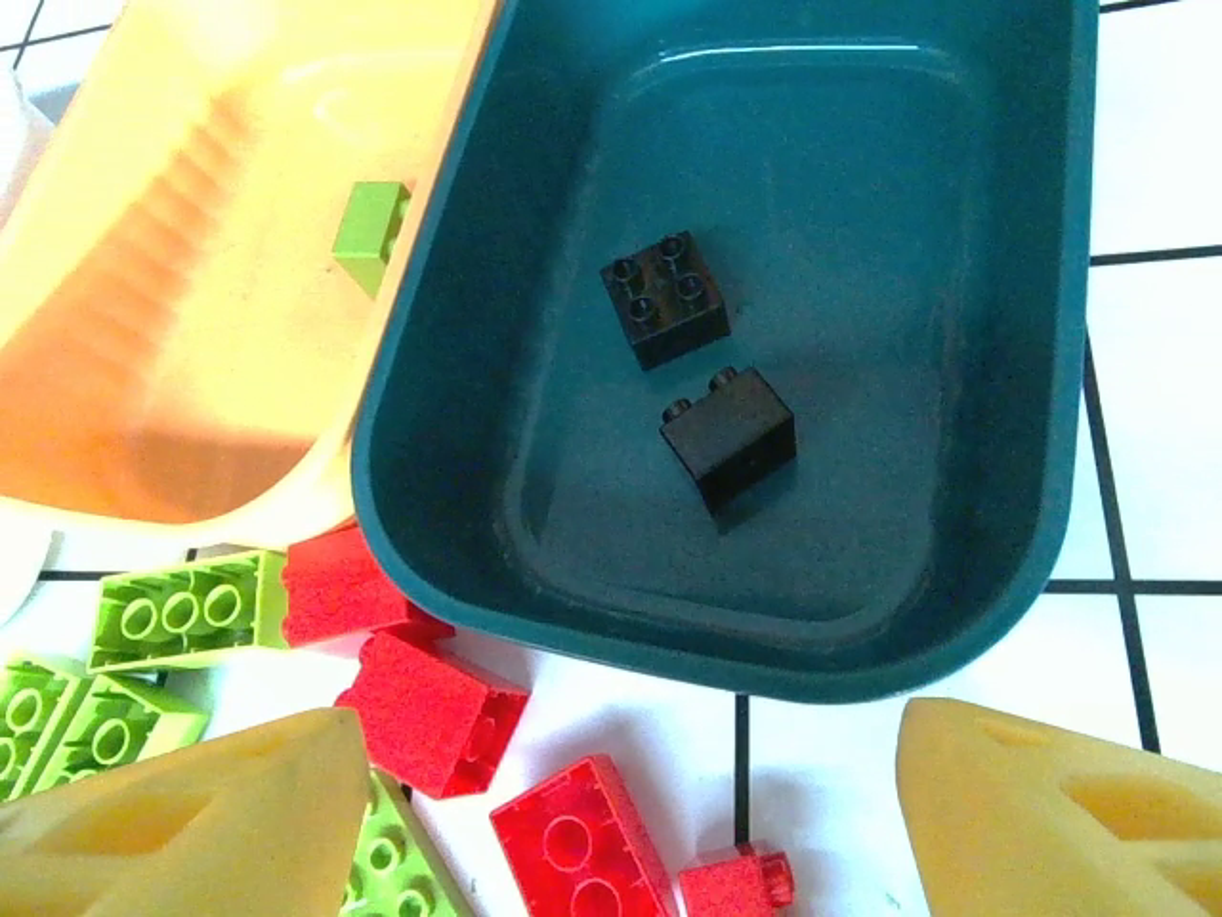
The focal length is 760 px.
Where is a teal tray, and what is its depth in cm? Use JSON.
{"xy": [871, 163], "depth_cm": 25.4}
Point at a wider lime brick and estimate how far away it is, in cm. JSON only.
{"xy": [401, 877], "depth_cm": 20.7}
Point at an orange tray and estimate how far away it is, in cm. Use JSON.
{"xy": [188, 342], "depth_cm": 30.5}
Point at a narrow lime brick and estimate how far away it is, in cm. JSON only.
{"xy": [184, 616], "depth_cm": 24.8}
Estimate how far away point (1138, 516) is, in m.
0.20
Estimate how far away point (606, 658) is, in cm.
15.8
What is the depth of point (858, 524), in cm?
21.5
